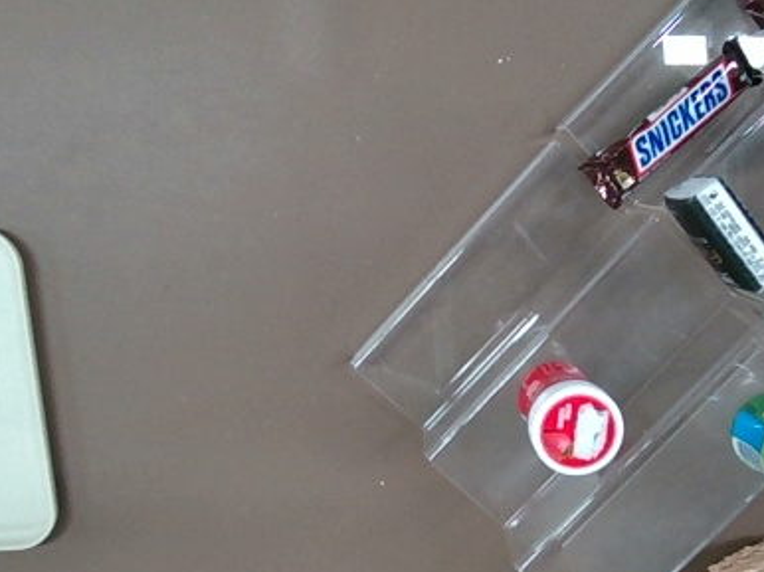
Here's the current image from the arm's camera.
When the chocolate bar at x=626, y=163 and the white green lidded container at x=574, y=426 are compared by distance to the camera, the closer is the white green lidded container.
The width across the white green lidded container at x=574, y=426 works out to 4.5 cm.
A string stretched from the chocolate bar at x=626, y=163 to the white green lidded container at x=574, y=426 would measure 18.5 cm.
